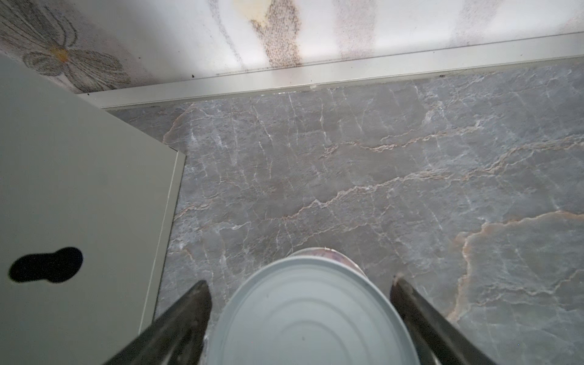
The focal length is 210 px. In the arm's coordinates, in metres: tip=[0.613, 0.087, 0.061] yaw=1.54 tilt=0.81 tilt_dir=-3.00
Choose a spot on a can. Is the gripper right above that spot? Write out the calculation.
Can: pixel (311, 318)
Where the gripper would land: (297, 292)
Gap right in the image ≈ 0.008 m
Gap up in the image ≈ -0.006 m
Image right, in the arm's axes = (cos(yaw), sin(yaw)) = (cos(1.54), sin(1.54)) = (0.031, 1.000)
Image up, in the arm's axes = (-sin(yaw), cos(yaw)) = (-1.000, 0.031)
Move = gap right × image right + gap up × image up = 0.008 × (0.031, 1.000) + (-0.006) × (-1.000, 0.031) = (0.006, 0.008) m
Goal = tip + move = (0.613, 0.087) + (0.006, 0.008) = (0.619, 0.095) m
Distance to move = √(0.006² + 0.008²) = 0.010 m
Lined up (within 0.02 m)? 0.010 < 0.02, so yes
